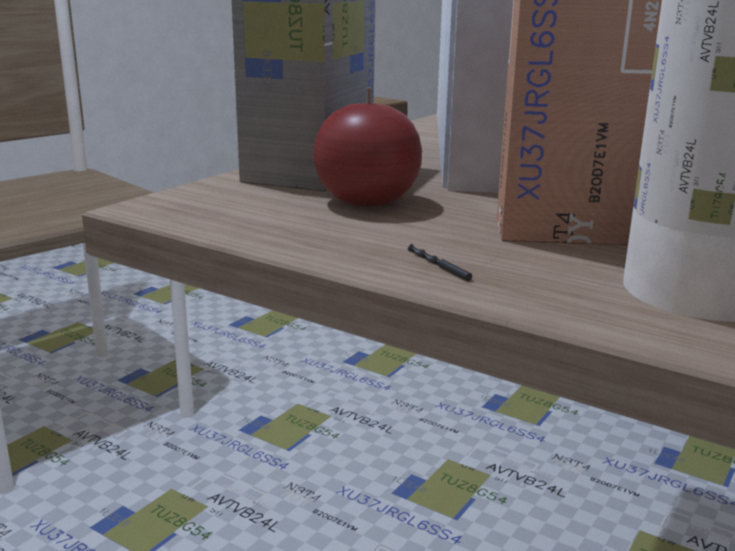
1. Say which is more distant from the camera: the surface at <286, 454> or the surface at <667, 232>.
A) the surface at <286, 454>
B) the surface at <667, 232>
A) the surface at <286, 454>
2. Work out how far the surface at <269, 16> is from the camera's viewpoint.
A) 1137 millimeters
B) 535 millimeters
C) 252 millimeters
B) 535 millimeters
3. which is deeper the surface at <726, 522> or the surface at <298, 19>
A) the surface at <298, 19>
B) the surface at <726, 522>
B) the surface at <726, 522>
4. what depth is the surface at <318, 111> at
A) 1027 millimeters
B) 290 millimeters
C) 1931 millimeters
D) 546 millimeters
D) 546 millimeters
